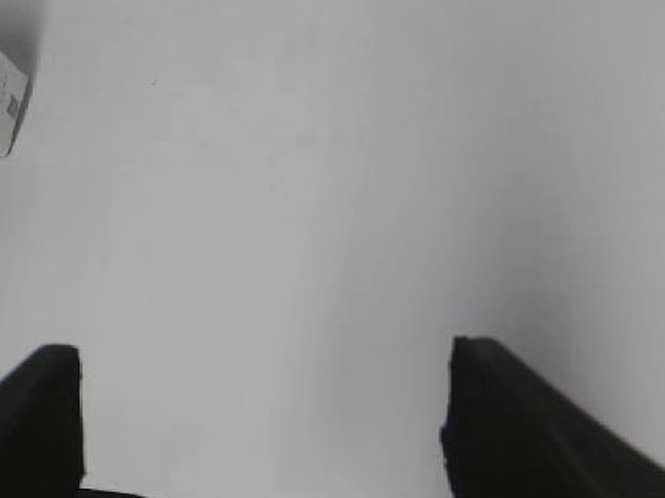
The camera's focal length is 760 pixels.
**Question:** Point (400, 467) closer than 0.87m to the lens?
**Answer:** Yes.

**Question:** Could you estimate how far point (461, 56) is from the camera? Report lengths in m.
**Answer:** ~0.425m.

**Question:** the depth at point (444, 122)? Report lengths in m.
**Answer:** ~0.413m.

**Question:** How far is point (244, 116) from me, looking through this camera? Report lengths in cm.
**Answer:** ~42.3cm.

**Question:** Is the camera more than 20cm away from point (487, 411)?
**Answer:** No.

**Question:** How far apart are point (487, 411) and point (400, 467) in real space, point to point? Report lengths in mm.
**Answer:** ~269mm.

